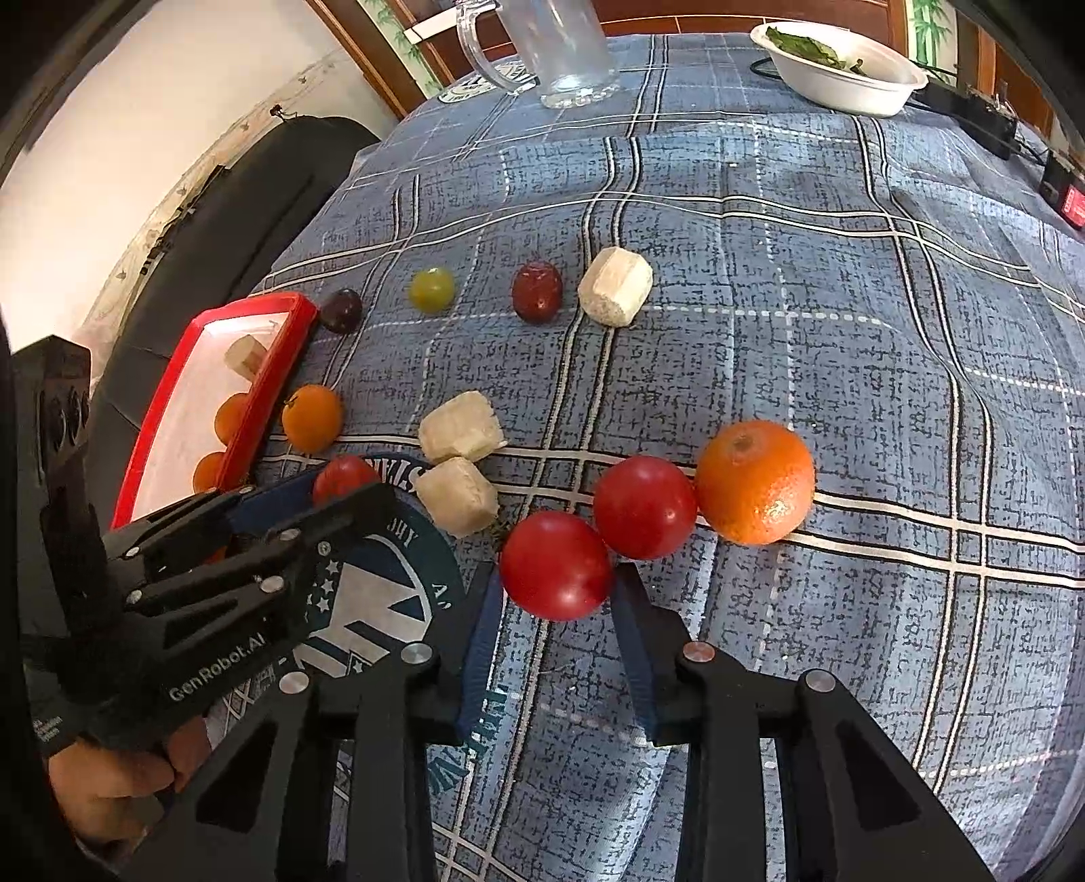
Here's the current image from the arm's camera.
To look directly at the blue checked cloth near (875,286), should a person sharing the camera's viewpoint turn right or left? Format: JSON Answer: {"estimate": "right"}
From the camera's angle, does the orange near (755,473) head right if it's pushed at the green grape near (431,292)? Format: JSON Answer: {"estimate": "no"}
If I exchange the positions of the orange near (755,473) and the small red tomato near (555,564), which way does the orange near (755,473) travel in this photo, left or right? Format: JSON Answer: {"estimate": "left"}
Would it be correct to say the green grape near (431,292) sits farther from the lens than the small red tomato near (555,564)? Format: JSON Answer: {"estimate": "yes"}
